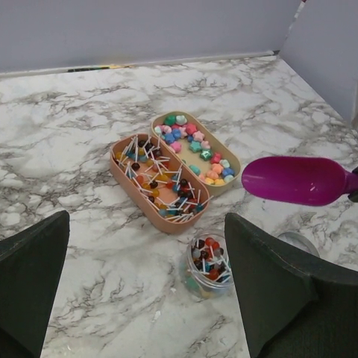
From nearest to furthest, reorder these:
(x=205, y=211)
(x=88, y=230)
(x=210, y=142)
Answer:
1. (x=88, y=230)
2. (x=205, y=211)
3. (x=210, y=142)

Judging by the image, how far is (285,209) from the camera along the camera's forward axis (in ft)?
1.84

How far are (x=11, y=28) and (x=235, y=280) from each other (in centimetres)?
65.4

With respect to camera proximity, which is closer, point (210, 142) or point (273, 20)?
point (210, 142)

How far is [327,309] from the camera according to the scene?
2.40 inches

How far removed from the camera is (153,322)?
388 millimetres

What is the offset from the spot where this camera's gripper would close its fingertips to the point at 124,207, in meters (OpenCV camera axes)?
(-0.074, 0.027, 0.334)

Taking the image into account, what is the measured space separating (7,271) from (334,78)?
0.94 metres

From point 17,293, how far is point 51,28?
0.65m

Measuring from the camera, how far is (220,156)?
0.57 m

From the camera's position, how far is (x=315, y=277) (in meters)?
0.07

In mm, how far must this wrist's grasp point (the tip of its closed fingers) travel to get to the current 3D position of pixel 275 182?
271

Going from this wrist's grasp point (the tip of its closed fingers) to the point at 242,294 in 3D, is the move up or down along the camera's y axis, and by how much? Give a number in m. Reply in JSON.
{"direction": "down", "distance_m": 0.026}

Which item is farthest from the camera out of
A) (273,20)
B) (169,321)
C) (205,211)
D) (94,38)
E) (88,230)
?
(273,20)

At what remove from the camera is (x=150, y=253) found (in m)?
0.45

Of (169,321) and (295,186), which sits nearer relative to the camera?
(295,186)

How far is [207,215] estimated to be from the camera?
0.51m

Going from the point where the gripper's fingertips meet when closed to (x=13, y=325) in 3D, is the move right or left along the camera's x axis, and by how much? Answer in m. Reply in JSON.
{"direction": "left", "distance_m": 0.036}

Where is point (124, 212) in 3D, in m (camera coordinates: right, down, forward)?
(-0.089, 0.055, 0.477)

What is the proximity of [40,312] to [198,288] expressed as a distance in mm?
331

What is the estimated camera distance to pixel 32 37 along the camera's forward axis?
1.935 ft

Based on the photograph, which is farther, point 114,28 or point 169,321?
point 114,28

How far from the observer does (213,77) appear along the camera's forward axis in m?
0.78

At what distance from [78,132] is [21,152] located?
0.11 metres

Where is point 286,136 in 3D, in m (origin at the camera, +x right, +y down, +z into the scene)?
(0.251, -0.100, 0.698)

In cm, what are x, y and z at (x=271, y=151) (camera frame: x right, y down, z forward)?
(20.2, -5.9, 65.3)

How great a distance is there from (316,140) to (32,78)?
0.67 m
